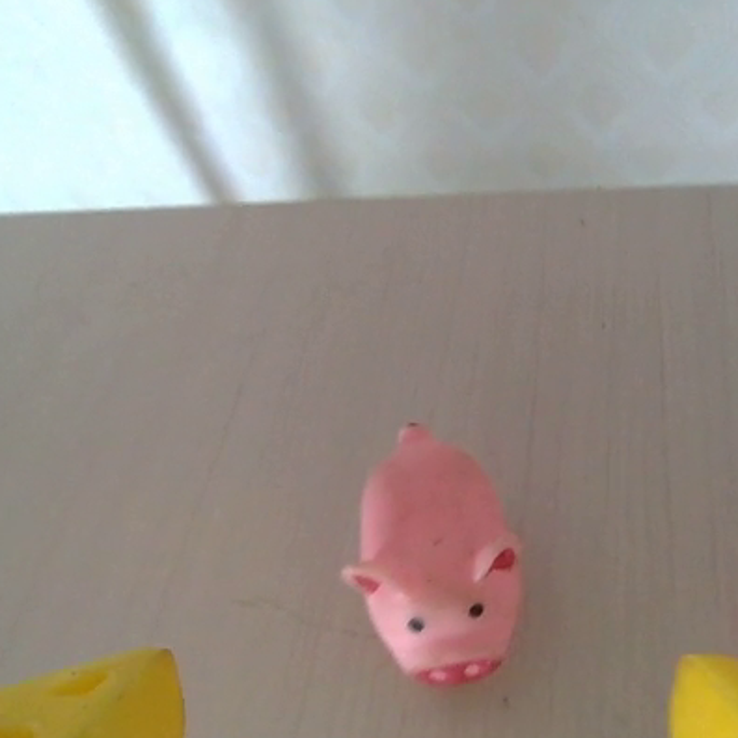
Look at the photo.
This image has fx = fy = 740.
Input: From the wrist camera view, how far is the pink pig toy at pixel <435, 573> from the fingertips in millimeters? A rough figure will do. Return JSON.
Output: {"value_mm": 41}
